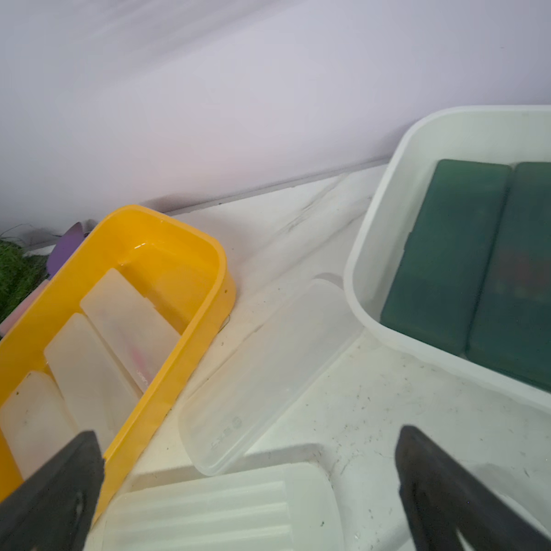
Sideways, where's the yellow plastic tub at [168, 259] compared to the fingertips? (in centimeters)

11.7 centimeters left or so.

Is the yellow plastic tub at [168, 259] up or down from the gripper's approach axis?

The gripper should go down.

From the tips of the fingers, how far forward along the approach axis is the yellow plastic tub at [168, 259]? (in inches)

About 14.1 inches along the axis.

